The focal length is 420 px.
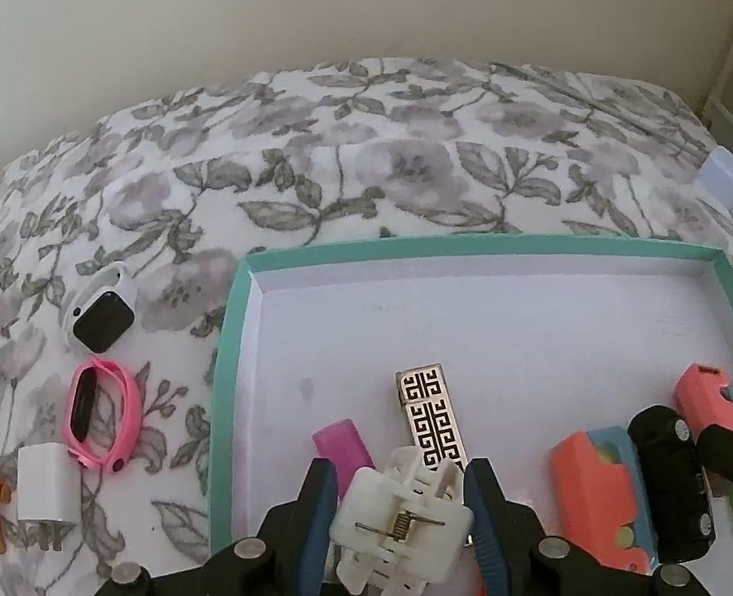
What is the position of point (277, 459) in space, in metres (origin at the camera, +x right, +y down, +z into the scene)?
(-0.041, 0.071, 0.174)

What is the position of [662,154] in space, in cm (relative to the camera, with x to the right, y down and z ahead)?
(25.5, -14.0, 28.6)

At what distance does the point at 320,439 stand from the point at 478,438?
7.0cm

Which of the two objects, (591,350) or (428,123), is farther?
(428,123)

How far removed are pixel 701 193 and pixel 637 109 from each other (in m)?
0.126

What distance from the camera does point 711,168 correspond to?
0.826ft

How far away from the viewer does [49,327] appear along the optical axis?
0.773ft

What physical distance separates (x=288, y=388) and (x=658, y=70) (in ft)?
1.833

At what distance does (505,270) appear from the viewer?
216mm

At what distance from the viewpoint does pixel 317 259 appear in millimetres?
210

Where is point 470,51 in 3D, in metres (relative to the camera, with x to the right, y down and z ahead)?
(0.108, -0.283, 0.401)

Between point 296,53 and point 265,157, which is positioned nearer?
point 265,157

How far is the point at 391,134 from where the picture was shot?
29.9 centimetres

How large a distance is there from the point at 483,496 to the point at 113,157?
423 millimetres

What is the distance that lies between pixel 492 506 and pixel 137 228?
0.960ft

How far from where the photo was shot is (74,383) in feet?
0.617

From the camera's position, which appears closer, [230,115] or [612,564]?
[612,564]

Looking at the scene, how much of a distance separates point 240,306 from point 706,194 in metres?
0.364

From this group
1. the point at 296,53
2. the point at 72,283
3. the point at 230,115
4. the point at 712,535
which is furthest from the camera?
the point at 296,53

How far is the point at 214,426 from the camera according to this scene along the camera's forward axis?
158 mm

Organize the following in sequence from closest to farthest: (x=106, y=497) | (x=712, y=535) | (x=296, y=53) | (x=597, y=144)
1. (x=712, y=535)
2. (x=106, y=497)
3. (x=597, y=144)
4. (x=296, y=53)

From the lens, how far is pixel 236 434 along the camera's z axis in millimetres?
174

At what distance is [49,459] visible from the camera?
0.158m
